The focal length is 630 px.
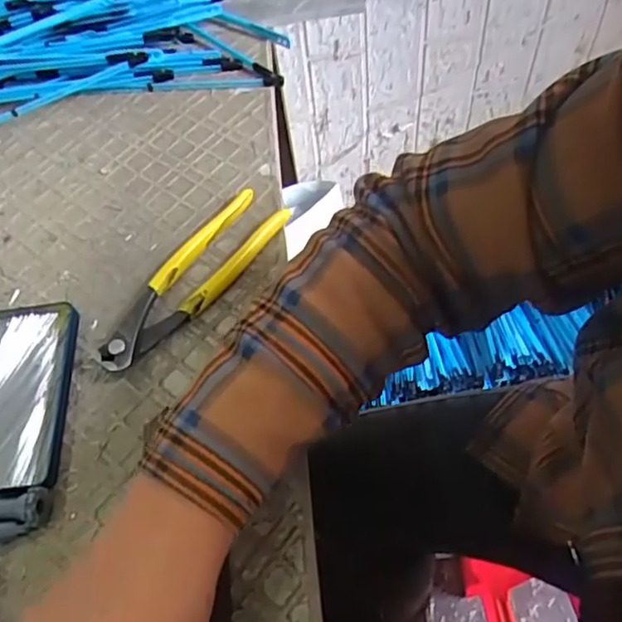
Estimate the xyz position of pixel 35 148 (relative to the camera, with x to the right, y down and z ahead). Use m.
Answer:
(-0.235, -0.139, 0.537)

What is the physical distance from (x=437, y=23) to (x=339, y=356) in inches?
25.18

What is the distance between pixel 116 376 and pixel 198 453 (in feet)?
0.52

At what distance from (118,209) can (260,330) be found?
240 millimetres

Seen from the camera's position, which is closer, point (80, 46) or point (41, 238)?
point (41, 238)

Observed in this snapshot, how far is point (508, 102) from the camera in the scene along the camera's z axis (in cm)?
90.8

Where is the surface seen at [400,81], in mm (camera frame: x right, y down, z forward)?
(123, -315, 866)

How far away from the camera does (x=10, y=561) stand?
351 mm

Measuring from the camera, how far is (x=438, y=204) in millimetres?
303

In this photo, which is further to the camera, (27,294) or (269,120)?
(269,120)

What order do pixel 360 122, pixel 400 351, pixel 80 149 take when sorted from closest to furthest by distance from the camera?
pixel 400 351 → pixel 80 149 → pixel 360 122

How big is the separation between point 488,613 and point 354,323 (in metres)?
0.86

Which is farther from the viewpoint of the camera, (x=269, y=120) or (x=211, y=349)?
(x=269, y=120)

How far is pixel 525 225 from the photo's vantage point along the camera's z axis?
0.28 metres

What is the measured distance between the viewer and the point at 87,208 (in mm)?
492

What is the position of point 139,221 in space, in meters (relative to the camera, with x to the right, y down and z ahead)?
(-0.129, -0.067, 0.476)

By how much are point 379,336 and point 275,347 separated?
0.05 meters

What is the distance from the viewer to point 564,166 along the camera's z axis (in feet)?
0.89

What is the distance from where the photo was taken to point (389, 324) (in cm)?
30.9

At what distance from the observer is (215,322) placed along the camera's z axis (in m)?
0.42

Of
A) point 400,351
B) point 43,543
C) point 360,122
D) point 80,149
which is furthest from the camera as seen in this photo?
point 360,122

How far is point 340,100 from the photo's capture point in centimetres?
89.0

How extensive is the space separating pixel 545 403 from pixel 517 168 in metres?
0.31
